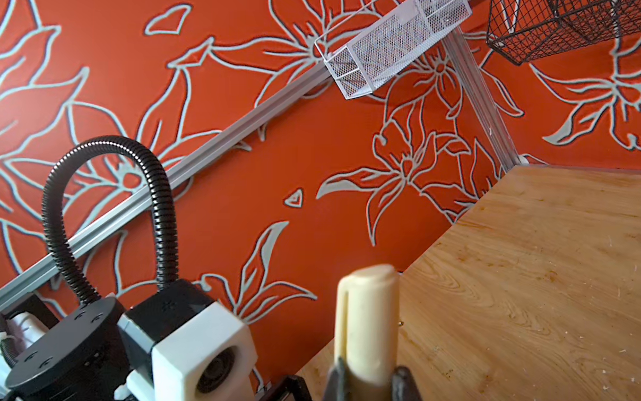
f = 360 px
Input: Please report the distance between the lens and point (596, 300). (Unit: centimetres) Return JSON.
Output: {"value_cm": 42.5}
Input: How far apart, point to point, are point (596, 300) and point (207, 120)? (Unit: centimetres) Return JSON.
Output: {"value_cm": 67.3}
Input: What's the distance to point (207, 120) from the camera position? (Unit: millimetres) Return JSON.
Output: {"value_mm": 685}
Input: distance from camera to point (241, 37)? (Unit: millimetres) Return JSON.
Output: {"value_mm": 679}
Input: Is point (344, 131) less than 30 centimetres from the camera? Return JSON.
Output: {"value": false}
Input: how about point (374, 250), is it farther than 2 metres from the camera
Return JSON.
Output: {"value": false}
